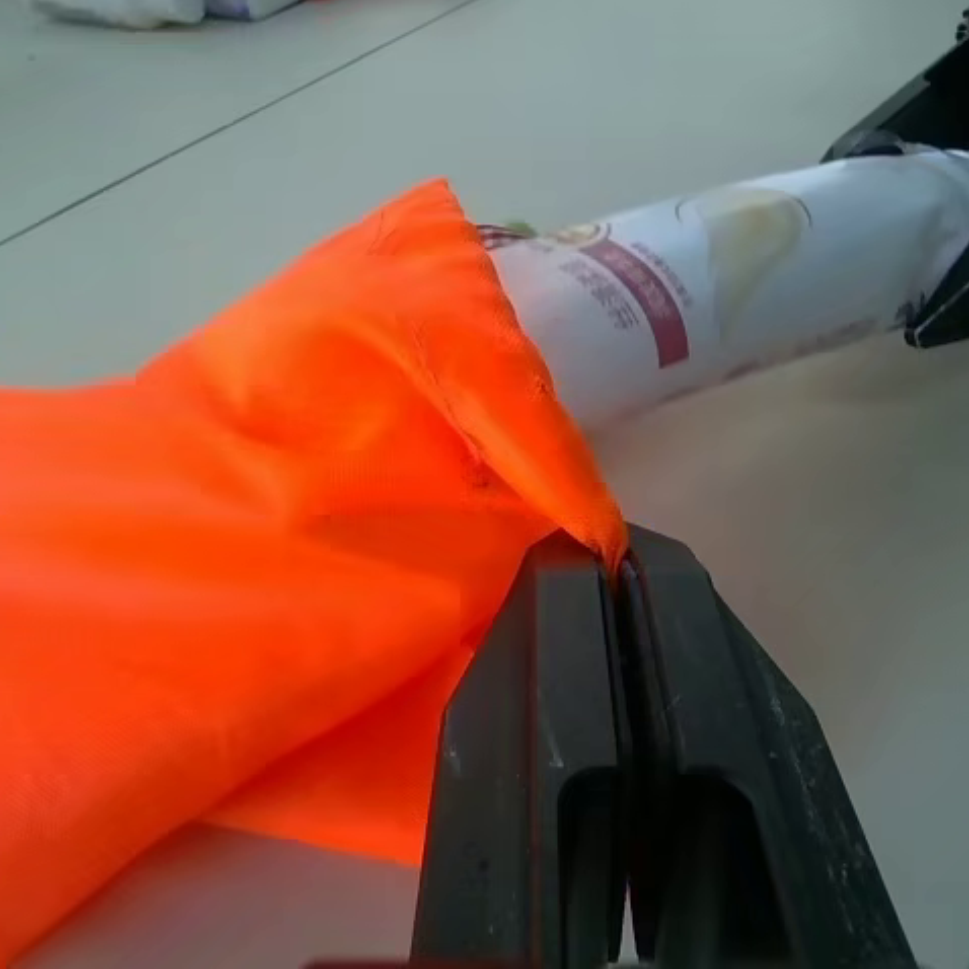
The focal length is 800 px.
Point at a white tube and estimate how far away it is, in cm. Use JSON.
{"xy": [661, 301], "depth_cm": 15.2}
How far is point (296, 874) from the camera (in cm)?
12.2
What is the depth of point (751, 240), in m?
0.157
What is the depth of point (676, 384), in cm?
15.9
